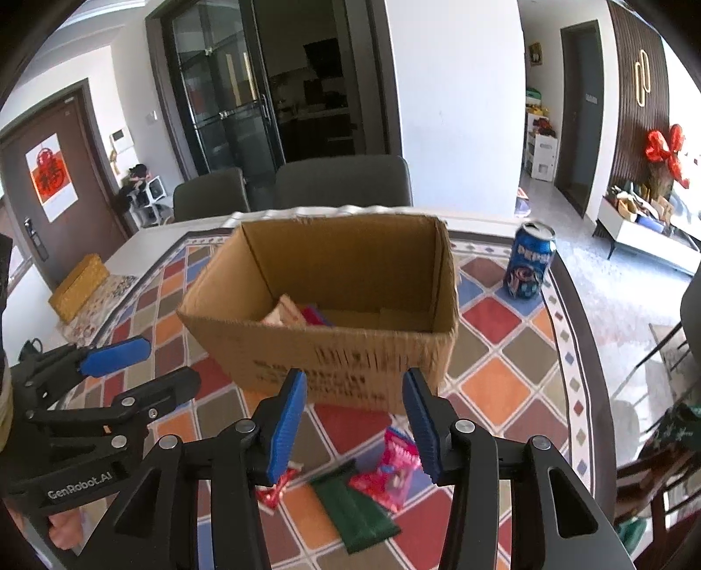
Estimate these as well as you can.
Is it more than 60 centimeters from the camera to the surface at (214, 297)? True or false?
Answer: false
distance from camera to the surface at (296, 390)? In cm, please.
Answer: 10.2 centimeters
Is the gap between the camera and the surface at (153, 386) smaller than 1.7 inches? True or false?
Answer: false
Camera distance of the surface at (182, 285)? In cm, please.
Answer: 50.0 centimeters
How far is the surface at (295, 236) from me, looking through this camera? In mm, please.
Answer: 295 millimeters
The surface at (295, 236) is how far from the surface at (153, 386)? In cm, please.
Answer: 22.9 centimeters
